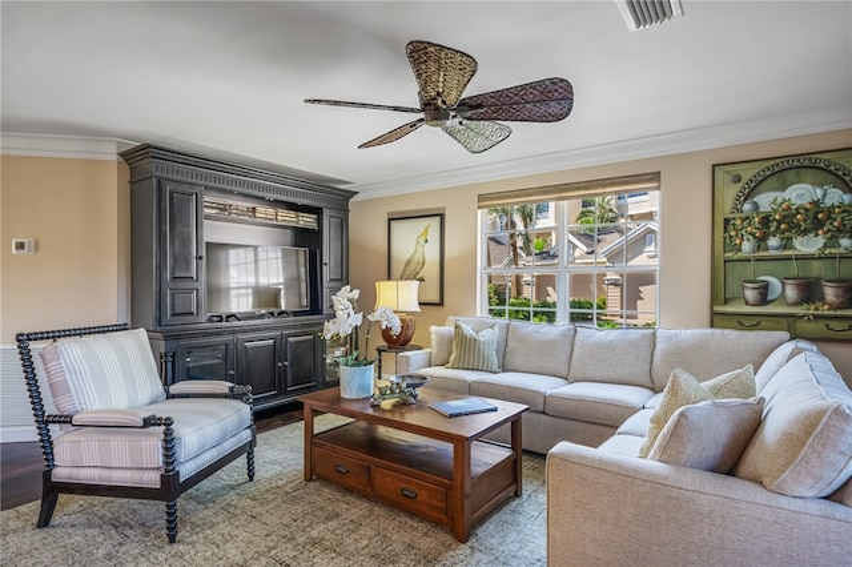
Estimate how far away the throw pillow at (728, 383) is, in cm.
192.5
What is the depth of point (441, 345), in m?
4.203
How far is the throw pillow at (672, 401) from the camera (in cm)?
178.7
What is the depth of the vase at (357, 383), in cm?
288.5
